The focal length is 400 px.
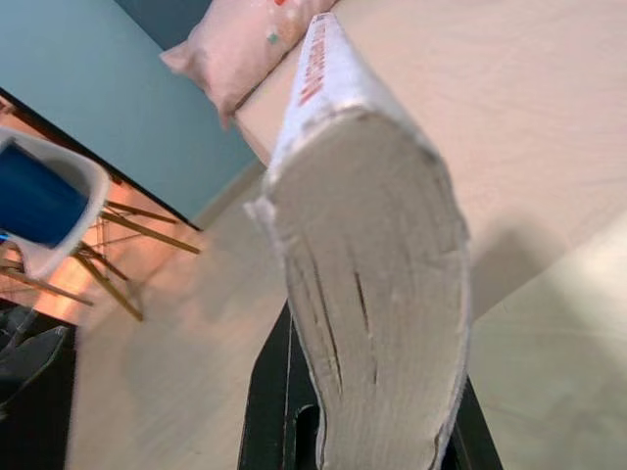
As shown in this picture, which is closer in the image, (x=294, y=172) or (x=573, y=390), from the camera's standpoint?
(x=294, y=172)

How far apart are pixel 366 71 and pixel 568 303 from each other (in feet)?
0.837

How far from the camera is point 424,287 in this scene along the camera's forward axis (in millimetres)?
55

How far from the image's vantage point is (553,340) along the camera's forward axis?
0.250 meters

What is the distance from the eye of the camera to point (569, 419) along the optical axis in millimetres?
226

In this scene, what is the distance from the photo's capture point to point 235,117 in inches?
39.54

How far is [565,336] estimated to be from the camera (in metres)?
0.247

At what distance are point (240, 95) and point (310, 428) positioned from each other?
1.010 metres

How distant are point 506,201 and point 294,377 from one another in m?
0.359

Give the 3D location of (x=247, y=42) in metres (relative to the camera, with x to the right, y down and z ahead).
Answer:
(-0.155, -0.439, 0.933)

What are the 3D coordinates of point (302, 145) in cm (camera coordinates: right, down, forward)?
(-0.1, -1.0, 5.0)

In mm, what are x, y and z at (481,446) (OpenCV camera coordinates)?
(27, 35, 64)

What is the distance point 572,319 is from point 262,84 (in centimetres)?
87.3

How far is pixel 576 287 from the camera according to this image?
262 mm

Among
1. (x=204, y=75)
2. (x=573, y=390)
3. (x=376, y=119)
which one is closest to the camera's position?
(x=376, y=119)

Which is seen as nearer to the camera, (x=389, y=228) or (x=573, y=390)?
(x=389, y=228)

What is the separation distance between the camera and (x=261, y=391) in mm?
67

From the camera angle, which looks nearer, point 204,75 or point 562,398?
point 562,398

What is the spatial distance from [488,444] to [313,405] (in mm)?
29

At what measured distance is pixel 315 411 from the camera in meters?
0.064

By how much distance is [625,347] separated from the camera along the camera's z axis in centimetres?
22.8

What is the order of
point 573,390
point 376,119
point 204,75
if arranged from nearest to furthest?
point 376,119, point 573,390, point 204,75

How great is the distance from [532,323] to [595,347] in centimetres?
3.6
